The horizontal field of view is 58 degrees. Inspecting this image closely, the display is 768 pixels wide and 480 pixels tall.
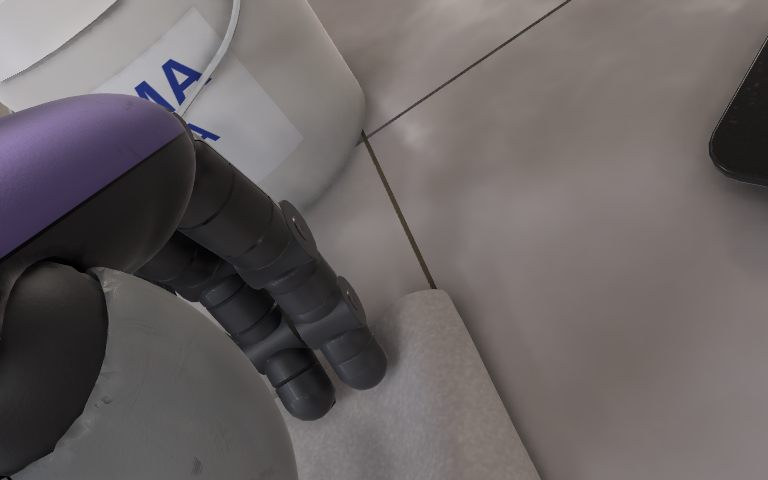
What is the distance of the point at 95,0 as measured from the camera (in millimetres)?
318

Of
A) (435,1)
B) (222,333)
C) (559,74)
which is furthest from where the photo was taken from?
(435,1)

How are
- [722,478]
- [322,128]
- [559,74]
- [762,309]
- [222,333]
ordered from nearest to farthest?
1. [222,333]
2. [722,478]
3. [762,309]
4. [559,74]
5. [322,128]

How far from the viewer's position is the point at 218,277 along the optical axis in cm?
29.6

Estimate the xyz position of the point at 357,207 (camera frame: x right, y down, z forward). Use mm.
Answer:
(-16, -20, 423)

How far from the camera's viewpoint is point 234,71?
1.227 ft

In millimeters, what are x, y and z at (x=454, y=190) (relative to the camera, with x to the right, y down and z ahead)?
(40, -28, 389)

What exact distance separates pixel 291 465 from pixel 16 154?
0.278 feet

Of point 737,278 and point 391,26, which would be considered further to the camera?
point 391,26

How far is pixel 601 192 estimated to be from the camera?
337 mm

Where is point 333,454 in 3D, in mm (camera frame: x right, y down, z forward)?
(-24, 100, 324)

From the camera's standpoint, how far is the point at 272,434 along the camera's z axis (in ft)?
0.471

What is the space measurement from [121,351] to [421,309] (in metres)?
0.213

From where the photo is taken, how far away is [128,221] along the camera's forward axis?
0.513 ft

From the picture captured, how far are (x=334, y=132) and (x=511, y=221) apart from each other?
0.141 meters

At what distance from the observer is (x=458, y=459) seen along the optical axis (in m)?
0.274

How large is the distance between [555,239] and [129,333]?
0.248 m

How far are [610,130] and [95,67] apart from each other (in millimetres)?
260

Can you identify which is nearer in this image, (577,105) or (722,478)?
(722,478)

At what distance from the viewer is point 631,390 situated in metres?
0.275

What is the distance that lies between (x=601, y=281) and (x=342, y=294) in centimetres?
11.6

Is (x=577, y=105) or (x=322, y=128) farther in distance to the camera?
(x=322, y=128)

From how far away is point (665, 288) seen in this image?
0.958ft
